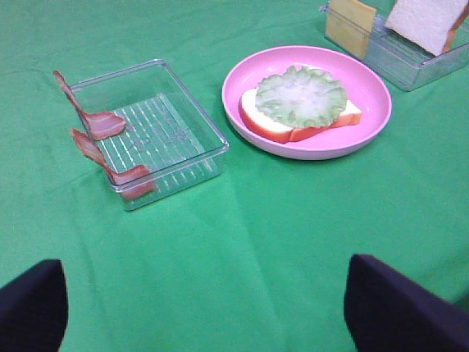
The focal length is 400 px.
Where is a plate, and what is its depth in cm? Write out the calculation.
Location: (367, 92)
Endpoints: (223, 102), (391, 102)
Size in the image = 391 - 223 = 168 px
Actual size ≈ 20.7 cm
Depth = focal length × actual size / size in the image = 400 × 20.7 / 168 = 49.3 cm
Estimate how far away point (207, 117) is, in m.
0.46
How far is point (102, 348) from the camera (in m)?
0.35
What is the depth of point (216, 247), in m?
0.41
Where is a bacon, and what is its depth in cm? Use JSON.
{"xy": [84, 141], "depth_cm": 39.8}
